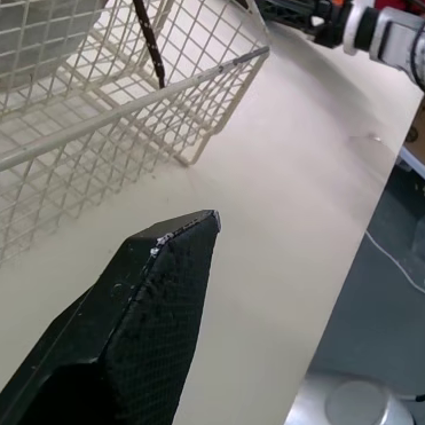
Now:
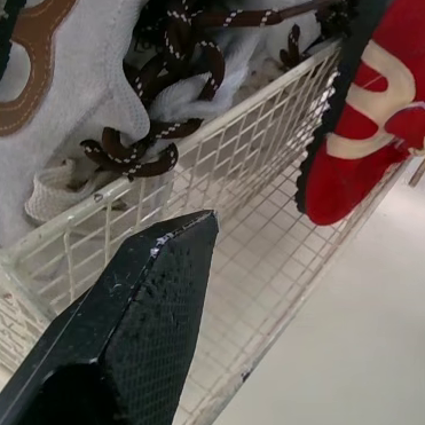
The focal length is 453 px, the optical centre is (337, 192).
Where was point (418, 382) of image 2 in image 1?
[214, 370]
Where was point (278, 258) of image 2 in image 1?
[46, 209]
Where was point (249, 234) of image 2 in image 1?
[8, 176]
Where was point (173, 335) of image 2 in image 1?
on the gripper
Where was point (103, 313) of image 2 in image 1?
on the gripper
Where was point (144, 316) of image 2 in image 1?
on the gripper
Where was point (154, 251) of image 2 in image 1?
on the gripper
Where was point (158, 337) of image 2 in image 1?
on the gripper
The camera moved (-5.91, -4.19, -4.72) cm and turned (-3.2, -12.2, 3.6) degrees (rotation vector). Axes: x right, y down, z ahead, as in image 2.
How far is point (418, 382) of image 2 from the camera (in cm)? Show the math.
Same point in image 1: (214, 370)
Lens distortion: small
Corrected for the turn = (214, 370) rotated by (3.2, 12.2, -3.6) degrees = (325, 340)
Parallax in x = 325 - 418 = -93 px
Pixels from centre = 325 - 337 = -12 px
Depth = (focal length * move right - pixels from centre * move ahead) / parallax = (453 * (-5.91) - (-12) * (-4.72)) / (-93) = (-2677.23 - 56.64) / (-93) = -2733.87 / (-93) = 29.4 cm
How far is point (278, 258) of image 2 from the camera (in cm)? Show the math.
Same point in image 1: (46, 209)
Lens distortion: too large to triangulate
Depth by eye: about 30.7 cm
